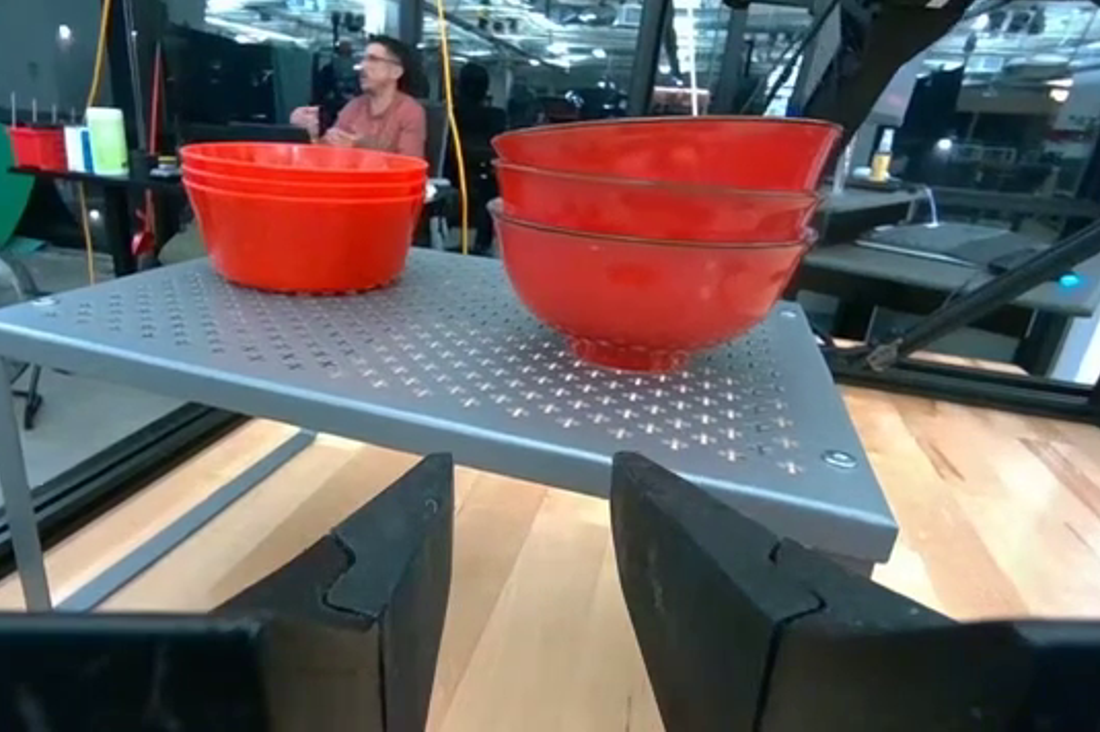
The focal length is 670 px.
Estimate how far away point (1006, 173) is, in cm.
291.3
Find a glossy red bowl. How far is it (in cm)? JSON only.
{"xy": [204, 177], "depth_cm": 30.3}
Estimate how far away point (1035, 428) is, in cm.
64.3
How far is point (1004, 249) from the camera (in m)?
1.18
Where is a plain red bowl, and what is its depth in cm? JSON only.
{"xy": [724, 153], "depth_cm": 19.7}
